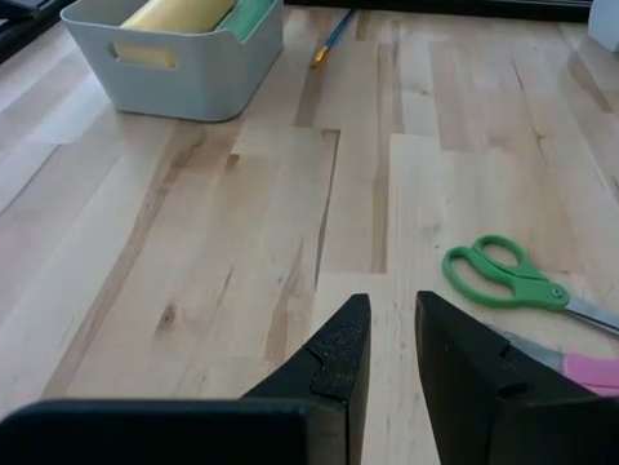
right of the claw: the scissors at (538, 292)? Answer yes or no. Yes.
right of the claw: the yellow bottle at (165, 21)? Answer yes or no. No.
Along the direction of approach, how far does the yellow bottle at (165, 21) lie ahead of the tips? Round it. 28 centimeters.
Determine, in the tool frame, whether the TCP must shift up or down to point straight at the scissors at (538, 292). Down.
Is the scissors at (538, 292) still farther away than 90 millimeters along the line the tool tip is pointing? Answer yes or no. Yes.
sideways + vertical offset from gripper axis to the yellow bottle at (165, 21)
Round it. Left by 17 centimeters; up by 11 centimeters.
